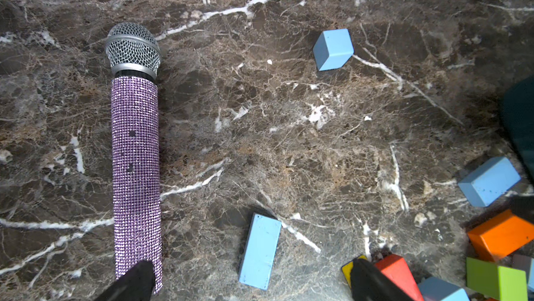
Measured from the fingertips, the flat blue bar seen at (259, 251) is 10.8 cm away.
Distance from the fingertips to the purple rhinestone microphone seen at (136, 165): 13.3 cm.
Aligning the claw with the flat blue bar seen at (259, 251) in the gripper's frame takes 1.0 cm right and 8.0 cm down.
